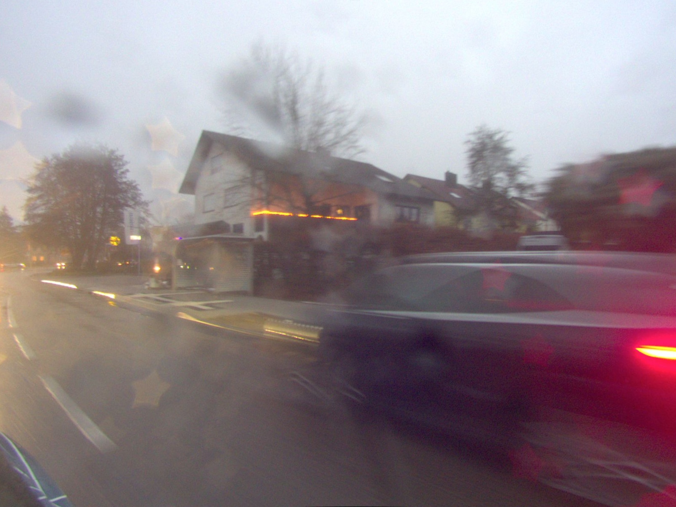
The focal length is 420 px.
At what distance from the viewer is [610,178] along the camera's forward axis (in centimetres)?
965

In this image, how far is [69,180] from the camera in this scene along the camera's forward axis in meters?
52.0

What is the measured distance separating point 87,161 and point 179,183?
22.5 m

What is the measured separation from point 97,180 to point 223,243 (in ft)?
129

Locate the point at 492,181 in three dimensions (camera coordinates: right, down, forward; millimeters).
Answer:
(9700, -4402, 26021)

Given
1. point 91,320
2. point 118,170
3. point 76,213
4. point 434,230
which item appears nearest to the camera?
point 91,320

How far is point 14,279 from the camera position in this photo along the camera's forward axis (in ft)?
68.9

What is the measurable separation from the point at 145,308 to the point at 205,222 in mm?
20048

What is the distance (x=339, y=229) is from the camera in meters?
15.6

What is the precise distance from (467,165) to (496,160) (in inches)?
85.3

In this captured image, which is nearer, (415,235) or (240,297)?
(415,235)

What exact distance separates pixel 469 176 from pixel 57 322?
25.6 m

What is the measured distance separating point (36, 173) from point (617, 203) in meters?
70.3

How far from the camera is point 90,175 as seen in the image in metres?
50.0

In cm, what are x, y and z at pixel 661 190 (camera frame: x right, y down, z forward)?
(729, -138, 914)

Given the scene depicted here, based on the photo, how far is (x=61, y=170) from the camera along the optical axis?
5011 cm

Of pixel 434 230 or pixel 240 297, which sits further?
pixel 240 297

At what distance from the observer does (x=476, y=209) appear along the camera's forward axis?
27928 millimetres

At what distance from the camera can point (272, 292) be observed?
18.3 m

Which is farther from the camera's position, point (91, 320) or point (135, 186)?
point (135, 186)

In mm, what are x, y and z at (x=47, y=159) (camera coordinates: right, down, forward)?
(-40220, -12748, 60572)

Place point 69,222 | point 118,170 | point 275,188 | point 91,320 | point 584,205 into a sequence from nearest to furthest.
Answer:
point 584,205 → point 91,320 → point 275,188 → point 69,222 → point 118,170

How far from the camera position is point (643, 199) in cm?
910
